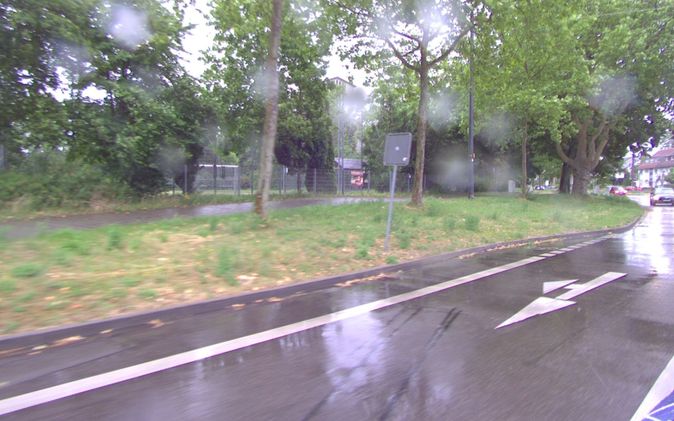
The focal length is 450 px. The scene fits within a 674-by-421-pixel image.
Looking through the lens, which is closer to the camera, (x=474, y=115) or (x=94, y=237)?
(x=94, y=237)

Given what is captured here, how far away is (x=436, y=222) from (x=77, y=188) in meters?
11.2

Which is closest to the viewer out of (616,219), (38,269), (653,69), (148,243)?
(38,269)

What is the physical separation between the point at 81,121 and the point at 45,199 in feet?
9.90

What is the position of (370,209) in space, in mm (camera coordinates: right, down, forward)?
(1102, -49, 15373)

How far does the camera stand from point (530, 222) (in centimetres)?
1550

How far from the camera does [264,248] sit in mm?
7999

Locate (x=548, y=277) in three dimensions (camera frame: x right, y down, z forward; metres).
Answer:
(3.60, 1.09, 8.15)

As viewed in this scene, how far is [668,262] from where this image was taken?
9947mm

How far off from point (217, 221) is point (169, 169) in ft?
28.5

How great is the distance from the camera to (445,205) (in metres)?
18.8

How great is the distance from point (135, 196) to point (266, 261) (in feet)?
34.5

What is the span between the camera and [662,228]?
681 inches

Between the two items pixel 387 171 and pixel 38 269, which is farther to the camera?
pixel 387 171

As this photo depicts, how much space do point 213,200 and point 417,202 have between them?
8.04m

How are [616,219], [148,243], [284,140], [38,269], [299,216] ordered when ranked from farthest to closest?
[284,140] > [616,219] > [299,216] > [148,243] > [38,269]

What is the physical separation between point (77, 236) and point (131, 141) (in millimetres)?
7899

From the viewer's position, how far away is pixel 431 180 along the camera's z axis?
120 ft

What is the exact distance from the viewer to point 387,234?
1092cm

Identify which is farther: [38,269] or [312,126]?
[312,126]

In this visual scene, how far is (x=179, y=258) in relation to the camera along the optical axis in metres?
7.16

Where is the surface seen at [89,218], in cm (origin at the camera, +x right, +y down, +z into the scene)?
(-669, 22, 1171)

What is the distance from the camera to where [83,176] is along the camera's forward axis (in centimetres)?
1377
